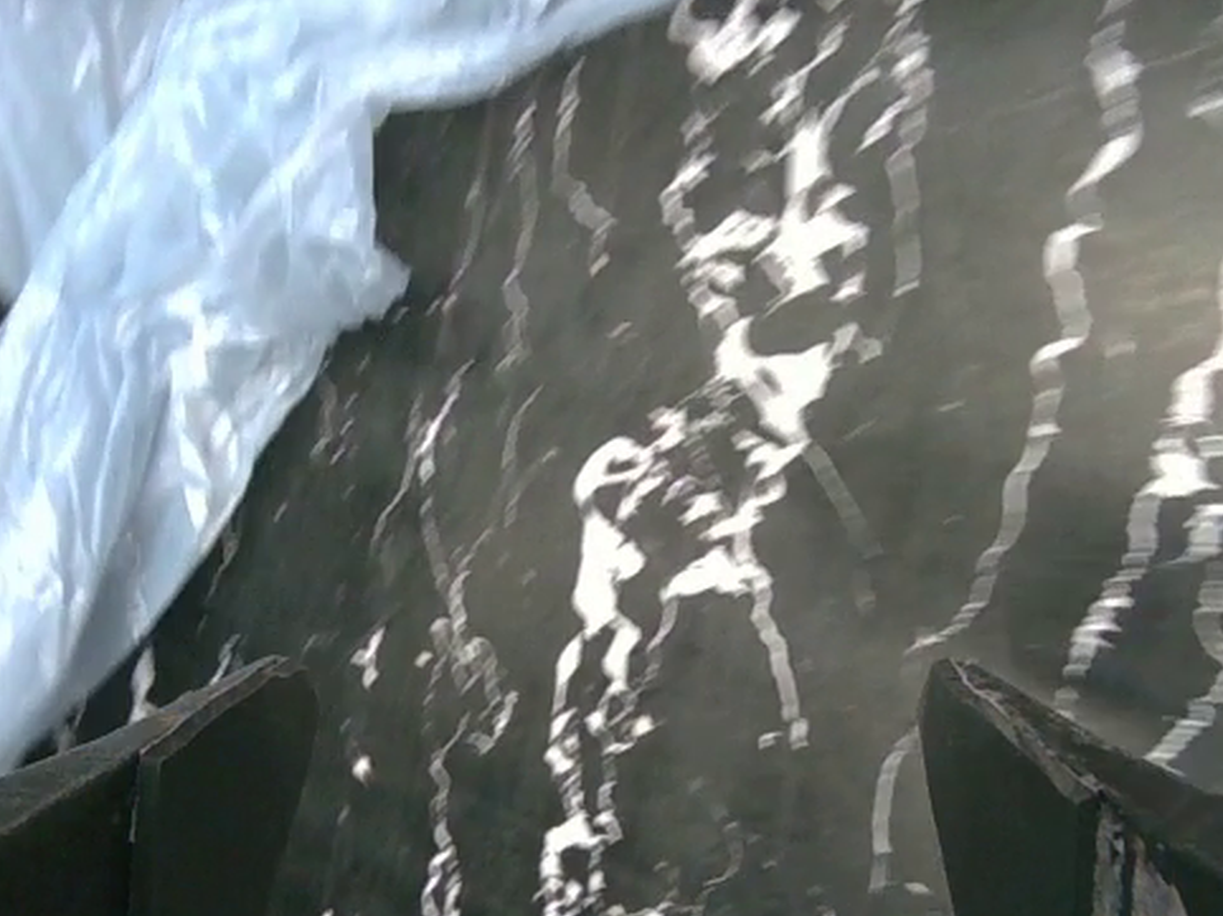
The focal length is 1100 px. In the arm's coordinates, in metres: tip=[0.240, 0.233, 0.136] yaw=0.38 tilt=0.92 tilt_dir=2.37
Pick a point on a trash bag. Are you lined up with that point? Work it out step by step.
Trash bag: pixel (176, 72)
Spot straight below the gripper: (874, 599)
Error right in the picture: about -0.178 m
Error up in the picture: about 0.138 m
Picture right, in the arm's axes = (cos(yaw), sin(yaw)) = (cos(0.38), sin(0.38)) = (0.929, 0.371)
Picture up, in the arm's axes = (-sin(yaw), cos(yaw)) = (-0.371, 0.929)
Move = error right * picture right + error up * picture up = -0.178 * (0.929, 0.371) + 0.138 * (-0.371, 0.929) = (-0.217, 0.062) m
Goal = tip + move = (0.240, 0.233) + (-0.217, 0.062) = (0.023, 0.295) m
Distance to move = sqrt((-0.217)^2 + 0.062^2) = 0.226 m
Lined up (within 0.02 m)? 0.226 >= 0.02, so no
